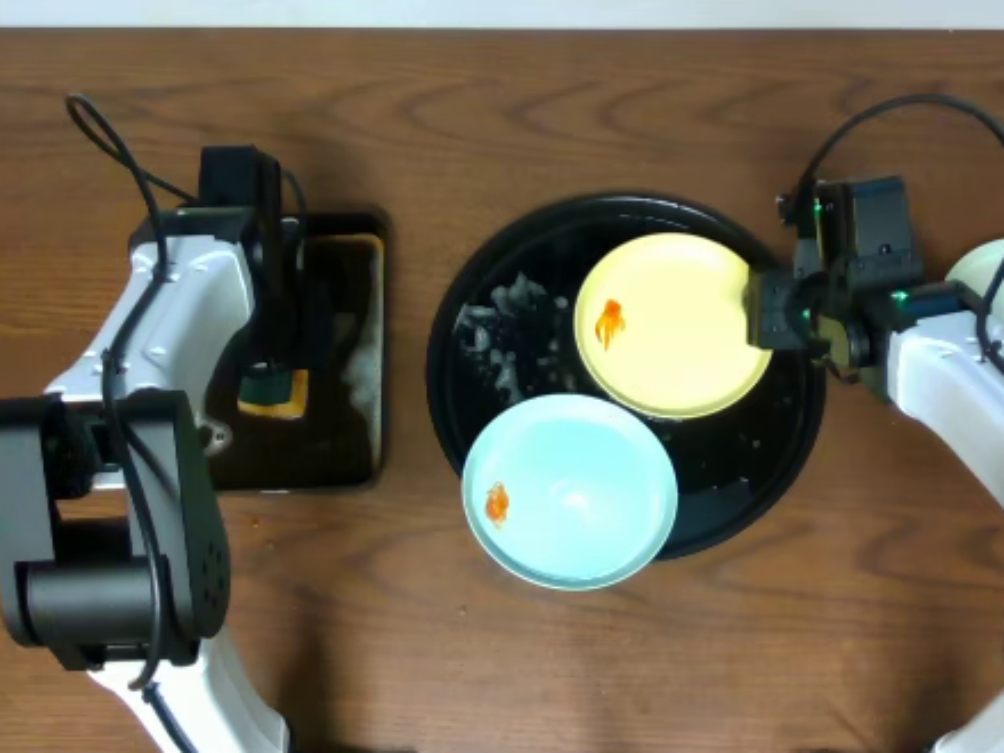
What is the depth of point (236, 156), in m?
0.742
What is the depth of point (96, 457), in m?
0.517
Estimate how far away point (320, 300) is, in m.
0.849
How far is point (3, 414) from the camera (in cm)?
48.9
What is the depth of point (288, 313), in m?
0.796
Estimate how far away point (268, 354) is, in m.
0.828
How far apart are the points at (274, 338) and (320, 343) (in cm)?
4.9
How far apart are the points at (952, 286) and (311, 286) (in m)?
0.487
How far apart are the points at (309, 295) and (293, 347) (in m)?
0.045
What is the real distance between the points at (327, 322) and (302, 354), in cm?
3.3
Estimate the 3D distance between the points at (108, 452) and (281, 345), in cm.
31.3
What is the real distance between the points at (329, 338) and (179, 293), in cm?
25.2
